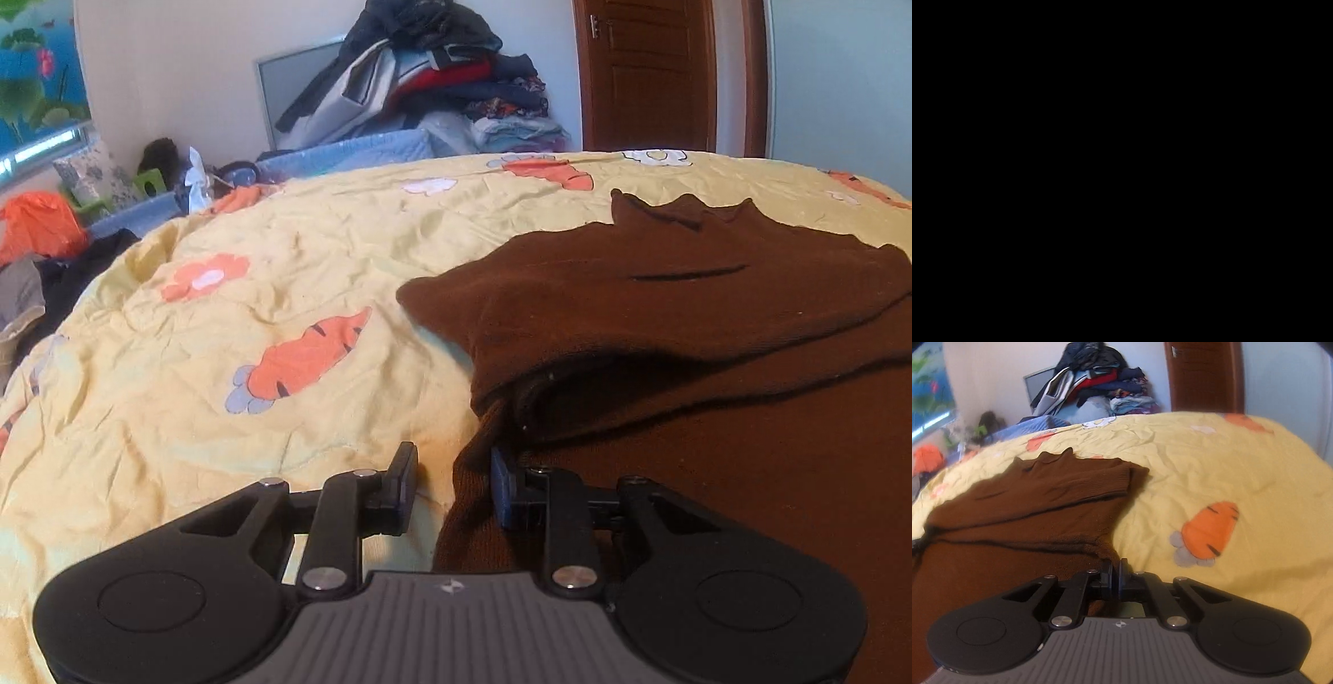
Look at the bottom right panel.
From the camera, how far is the sweater at (x=1030, y=505)? (Unit: millimetres)
Answer: 251 millimeters
How far is the spot at pixel (x=1225, y=406) from me, looking through this camera? (Unit: millimetres)
Answer: 1847 millimeters
Please tell me whether the bedspread at (x=1228, y=468) or the spot at pixel (x=1283, y=583) is farther from the camera.
Answer: the bedspread at (x=1228, y=468)
How much farther into the scene does the spot at pixel (x=983, y=378) lie than the spot at pixel (x=1062, y=606)? (Unit: millimetres)
Answer: 1683 millimeters
